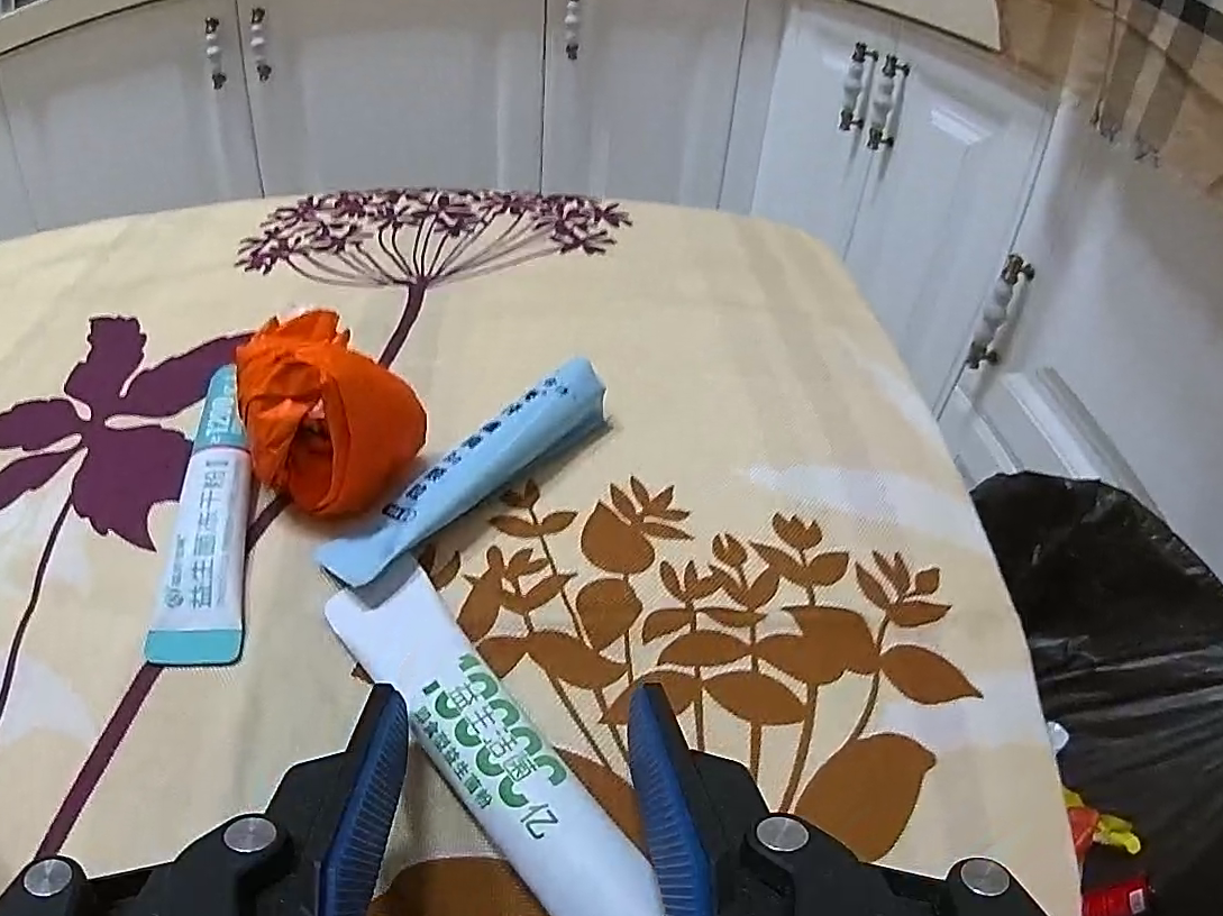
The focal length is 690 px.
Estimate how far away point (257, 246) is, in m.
0.27
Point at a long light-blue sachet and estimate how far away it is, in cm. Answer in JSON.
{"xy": [557, 413], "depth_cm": 17.3}
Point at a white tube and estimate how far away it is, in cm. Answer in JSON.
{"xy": [550, 829], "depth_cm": 10.8}
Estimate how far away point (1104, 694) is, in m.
0.28
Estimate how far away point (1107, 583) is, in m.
0.29
